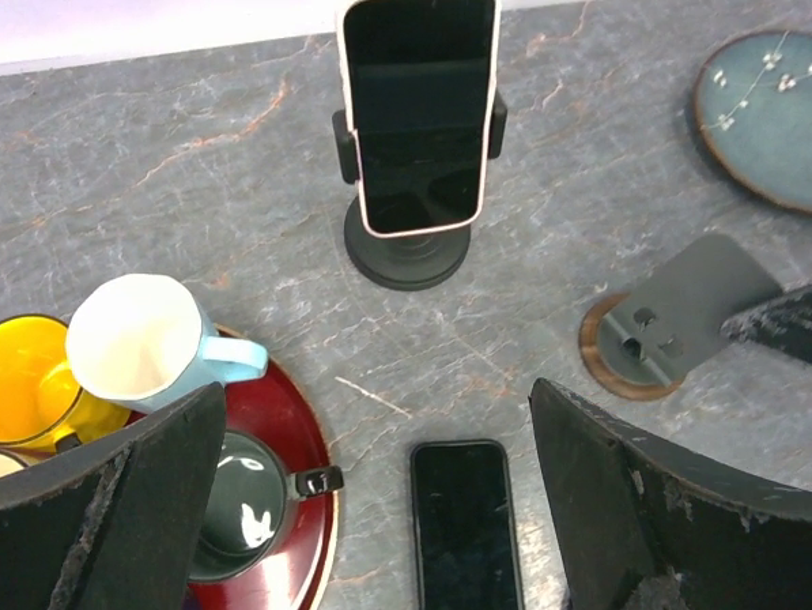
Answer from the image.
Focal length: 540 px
(1) How much further along its pointing direction must the tool tip go to reach the level of the red tray at column 298, row 450 in mm?
Solution: 110 mm.
(2) Tell me how much farther the gripper must advance to line up with the pink case at column 418, row 116. Report lengths in mm.
Solution: 181 mm.
(3) Which direction, left or right, aligns the end effector with the black phone stand at column 407, row 256?
Solution: Right.
(4) How much more forward travel do the fingers need to be level with the black phone stand at column 407, row 256 in mm?
Solution: 255 mm.
(5) Looking at the gripper, is the pink case at column 418, row 116 off to its left or its right?
Solution: Right.
(6) The red tray at column 298, row 450 on the left side of the tool?
Solution: Yes.
